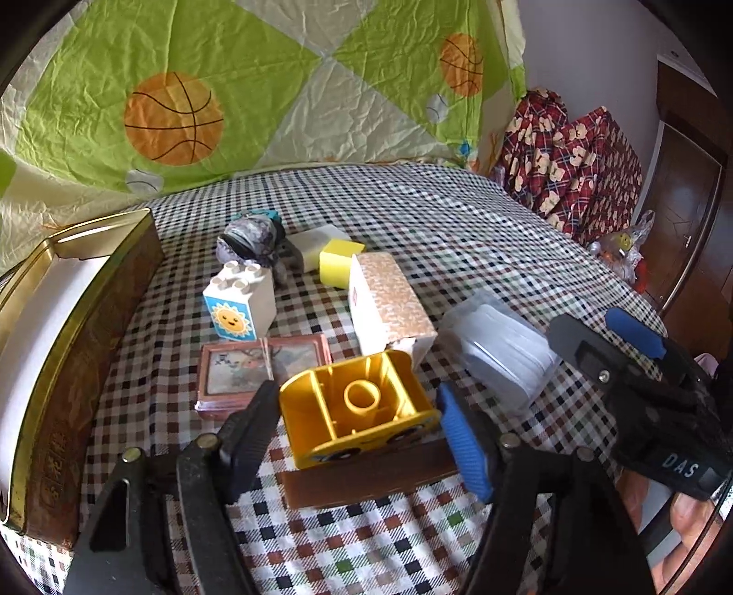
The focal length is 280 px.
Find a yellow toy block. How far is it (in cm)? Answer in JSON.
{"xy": [337, 255], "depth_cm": 19.7}
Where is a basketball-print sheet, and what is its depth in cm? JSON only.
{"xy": [342, 89], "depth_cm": 35.5}
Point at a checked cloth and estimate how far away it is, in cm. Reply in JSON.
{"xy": [456, 236], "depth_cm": 29.7}
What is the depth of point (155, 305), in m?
0.180
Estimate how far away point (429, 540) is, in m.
0.092
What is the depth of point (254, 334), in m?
0.159
